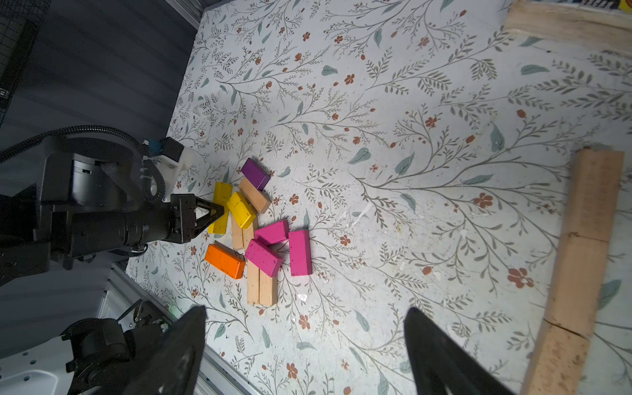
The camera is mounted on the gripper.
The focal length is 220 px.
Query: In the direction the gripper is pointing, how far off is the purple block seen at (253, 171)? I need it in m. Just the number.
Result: 0.313
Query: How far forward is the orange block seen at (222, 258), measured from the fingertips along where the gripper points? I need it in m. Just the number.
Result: 0.245
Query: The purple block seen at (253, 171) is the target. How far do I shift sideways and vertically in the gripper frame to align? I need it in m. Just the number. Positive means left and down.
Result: [0.098, 0.059]
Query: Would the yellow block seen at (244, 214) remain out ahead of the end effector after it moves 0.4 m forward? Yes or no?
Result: no
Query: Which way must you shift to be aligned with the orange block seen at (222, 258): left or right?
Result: left
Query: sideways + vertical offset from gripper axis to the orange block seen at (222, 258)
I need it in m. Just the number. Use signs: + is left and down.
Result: [0.152, 0.187]
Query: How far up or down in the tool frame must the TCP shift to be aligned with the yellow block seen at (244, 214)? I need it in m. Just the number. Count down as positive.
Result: 0.108
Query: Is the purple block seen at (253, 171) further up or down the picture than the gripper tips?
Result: up
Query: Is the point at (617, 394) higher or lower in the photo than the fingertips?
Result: lower
